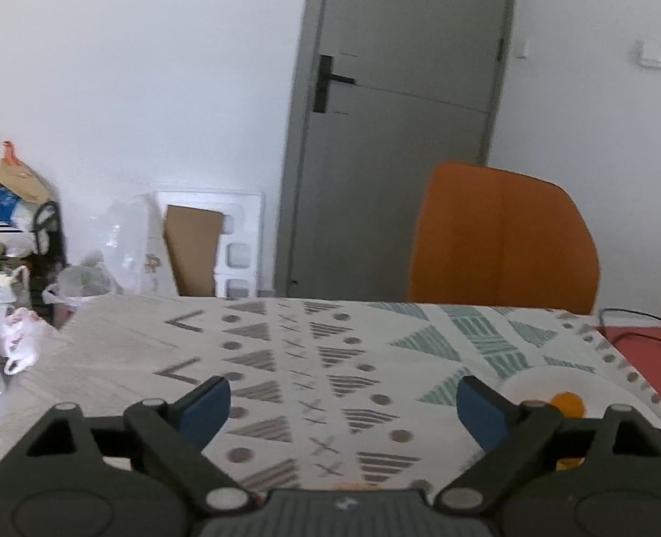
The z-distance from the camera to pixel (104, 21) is 121cm.
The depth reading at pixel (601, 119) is 100cm.
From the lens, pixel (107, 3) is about 118cm away.
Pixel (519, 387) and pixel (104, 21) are 181cm apart.
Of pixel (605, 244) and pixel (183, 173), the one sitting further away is pixel (183, 173).
